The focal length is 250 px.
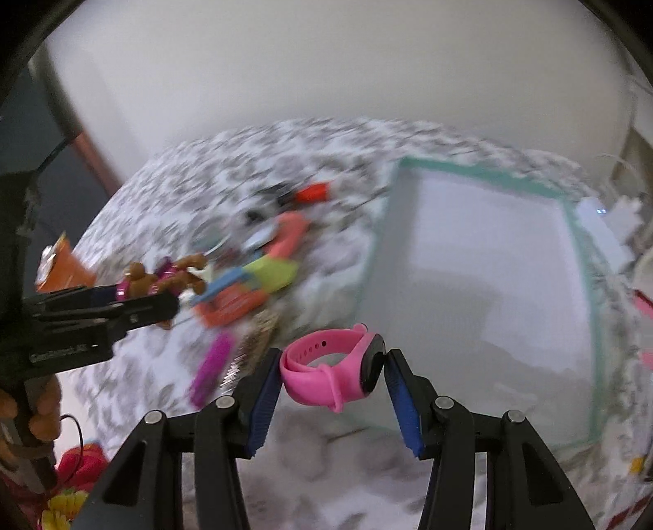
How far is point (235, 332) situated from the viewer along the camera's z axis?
229 millimetres

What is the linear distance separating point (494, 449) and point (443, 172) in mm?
305

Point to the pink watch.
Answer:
(333, 370)

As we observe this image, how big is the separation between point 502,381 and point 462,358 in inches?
1.66

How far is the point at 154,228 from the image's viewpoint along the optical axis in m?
0.39

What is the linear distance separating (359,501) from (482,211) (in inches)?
12.22

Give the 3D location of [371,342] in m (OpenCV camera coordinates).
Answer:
(0.020, 0.034, 0.108)

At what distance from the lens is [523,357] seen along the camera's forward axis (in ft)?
0.51

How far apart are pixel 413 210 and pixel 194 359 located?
0.937ft

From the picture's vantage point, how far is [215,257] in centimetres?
26.1

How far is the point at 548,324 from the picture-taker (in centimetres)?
16.2

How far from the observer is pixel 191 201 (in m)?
0.40

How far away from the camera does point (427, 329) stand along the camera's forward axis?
192mm

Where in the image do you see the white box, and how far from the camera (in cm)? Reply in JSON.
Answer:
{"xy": [491, 285], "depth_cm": 19.9}

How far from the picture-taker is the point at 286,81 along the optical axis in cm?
45.6

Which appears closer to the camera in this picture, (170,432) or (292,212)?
(170,432)

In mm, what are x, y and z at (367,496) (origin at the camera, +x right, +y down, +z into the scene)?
(29, 167, 124)

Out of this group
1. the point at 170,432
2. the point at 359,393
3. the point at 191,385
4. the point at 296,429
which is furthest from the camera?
the point at 191,385
